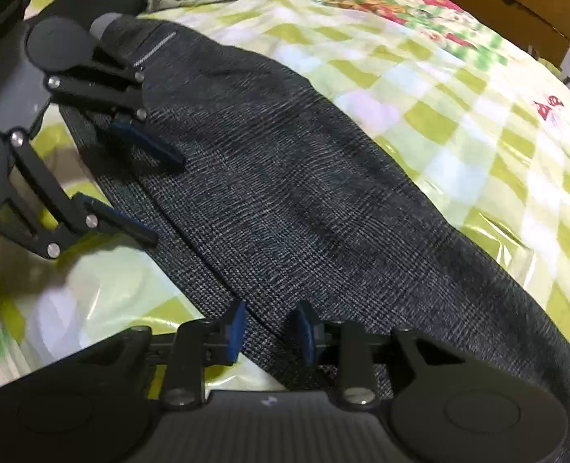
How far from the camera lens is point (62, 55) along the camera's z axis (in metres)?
0.116

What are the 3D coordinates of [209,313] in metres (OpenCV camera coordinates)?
(-0.040, 0.044, 0.154)

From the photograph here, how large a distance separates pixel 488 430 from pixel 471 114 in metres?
0.405

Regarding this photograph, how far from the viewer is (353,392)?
56 millimetres

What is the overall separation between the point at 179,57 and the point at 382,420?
308 mm

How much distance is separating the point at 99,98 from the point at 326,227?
0.161 metres

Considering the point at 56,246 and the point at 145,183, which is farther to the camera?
the point at 145,183

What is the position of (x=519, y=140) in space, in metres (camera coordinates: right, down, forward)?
(0.328, -0.125, 0.313)

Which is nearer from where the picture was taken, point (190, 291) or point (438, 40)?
point (190, 291)

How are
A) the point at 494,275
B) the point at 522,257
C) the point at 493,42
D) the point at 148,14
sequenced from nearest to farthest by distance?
the point at 494,275
the point at 522,257
the point at 148,14
the point at 493,42

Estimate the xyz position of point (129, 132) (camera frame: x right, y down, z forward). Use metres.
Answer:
(-0.094, -0.060, 0.160)

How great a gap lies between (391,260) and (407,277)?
0.015 meters

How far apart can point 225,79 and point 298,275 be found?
18.1 cm

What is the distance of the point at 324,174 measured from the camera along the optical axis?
20.9 centimetres

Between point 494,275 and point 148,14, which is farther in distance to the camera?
point 148,14

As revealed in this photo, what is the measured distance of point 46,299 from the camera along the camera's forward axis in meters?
0.141

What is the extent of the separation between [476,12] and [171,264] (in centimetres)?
228.4

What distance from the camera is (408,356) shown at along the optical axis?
6.9cm

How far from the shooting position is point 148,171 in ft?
0.621

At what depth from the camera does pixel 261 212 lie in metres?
0.190

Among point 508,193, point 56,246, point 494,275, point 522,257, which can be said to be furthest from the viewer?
point 508,193

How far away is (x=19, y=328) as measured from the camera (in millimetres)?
129

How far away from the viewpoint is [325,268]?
0.570ft
